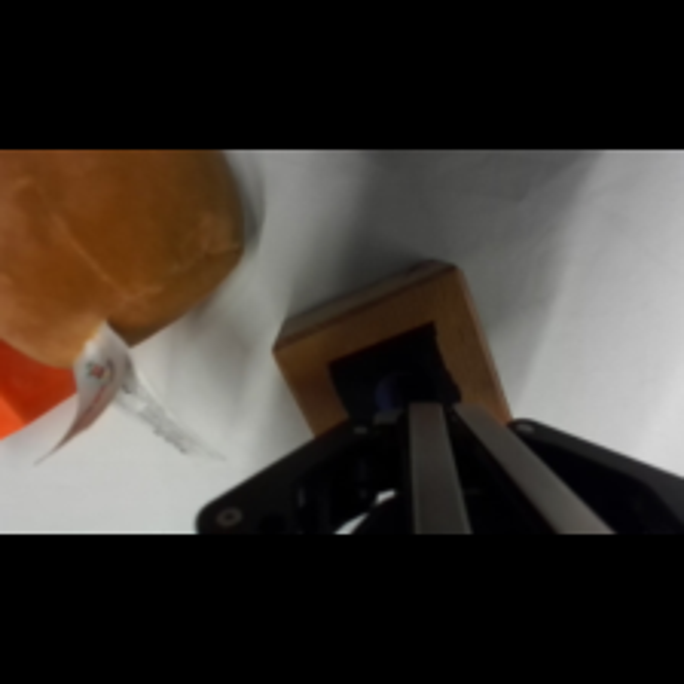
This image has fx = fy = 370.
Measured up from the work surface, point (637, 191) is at 0.0 centimeters.
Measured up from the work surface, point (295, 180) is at 0.0 centimeters.
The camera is 19.2 centimeters above the work surface.
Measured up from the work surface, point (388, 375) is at 4.0 centimeters.
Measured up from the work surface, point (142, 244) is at 7.1 centimeters.
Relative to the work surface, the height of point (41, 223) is 8.1 centimeters.
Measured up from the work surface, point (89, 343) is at 6.8 centimeters.
